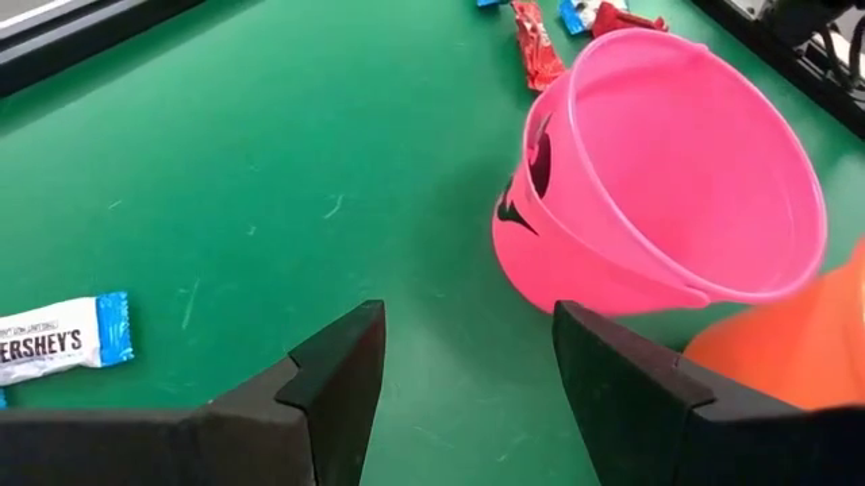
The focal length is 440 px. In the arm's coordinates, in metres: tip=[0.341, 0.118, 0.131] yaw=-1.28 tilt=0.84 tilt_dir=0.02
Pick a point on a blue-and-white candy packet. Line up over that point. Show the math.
Blue-and-white candy packet: at (61, 347)
Going straight down, the gripper lands at: (381, 393)
Offset right in the image ≈ -0.143 m
Offset up in the image ≈ 0.011 m
Image right, in the arm's axes = (cos(yaw), sin(yaw)) = (cos(-1.28), sin(-1.28)) = (0.287, -0.958)
Image up, in the arm's axes = (-sin(yaw), cos(yaw)) = (0.958, 0.287)
Move = offset right × image right + offset up × image up = -0.143 × (0.287, -0.958) + 0.011 × (0.958, 0.287) = (-0.031, 0.140) m
Goal = tip + move = (0.341, 0.118) + (-0.031, 0.140) = (0.310, 0.258) m
Length of the move = √((-0.031)² + 0.140²) = 0.143 m
Lined up to begin with (within 0.02 m)? 0.143 ≥ 0.02, so no
